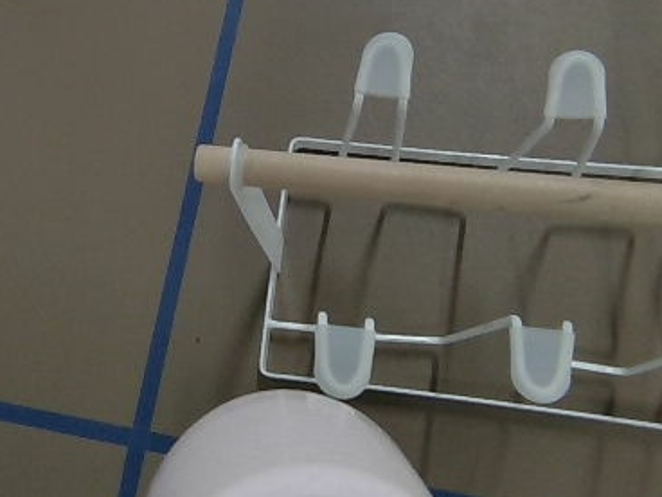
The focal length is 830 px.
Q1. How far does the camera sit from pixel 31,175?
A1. Approximately 476 millimetres.

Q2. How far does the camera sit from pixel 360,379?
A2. Approximately 283 millimetres.

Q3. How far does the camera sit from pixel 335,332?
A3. Approximately 287 millimetres.

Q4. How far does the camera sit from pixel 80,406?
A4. Approximately 446 millimetres.

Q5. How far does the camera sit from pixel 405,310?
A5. Approximately 449 millimetres.

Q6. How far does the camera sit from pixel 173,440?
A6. Approximately 441 millimetres.

